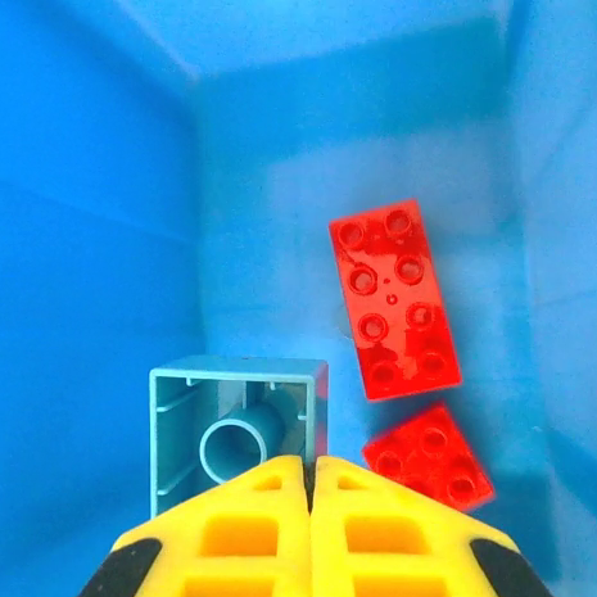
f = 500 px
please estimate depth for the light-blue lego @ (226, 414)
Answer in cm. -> Maybe 11.0 cm.
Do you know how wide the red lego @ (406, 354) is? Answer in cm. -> Close to 3.0 cm.
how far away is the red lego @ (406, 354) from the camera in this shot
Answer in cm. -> It's about 16.4 cm away.
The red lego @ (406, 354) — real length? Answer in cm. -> I'd guess 6.2 cm.
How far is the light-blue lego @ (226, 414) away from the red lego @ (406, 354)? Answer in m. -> I'd say 0.073 m.
